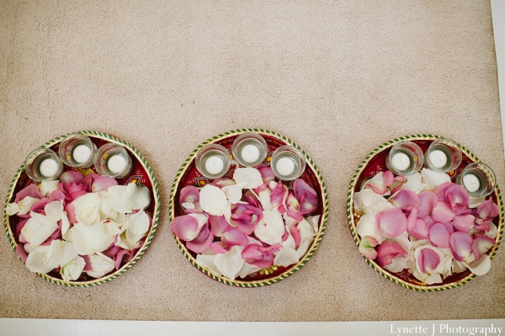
How wide is the round decorative tray @ column 200, row 181 from the gripper's point of view, in mm? A rough figure will do. -> 280
Ignore everything else; how wide is the small glass votive holder @ column 43, row 165, in mm? A rough figure will do. -> 59
The white flower petal @ column 90, row 237 and the small glass votive holder @ column 43, row 165: distance, in mm? A rough figure will do. -> 167
how big is the white flower petal @ column 90, row 237 lengthwise
Give it in mm. A rough figure will do. -> 77
Quick one: depth of the small glass votive holder @ column 43, row 165, in mm? A rough figure will do. -> 704
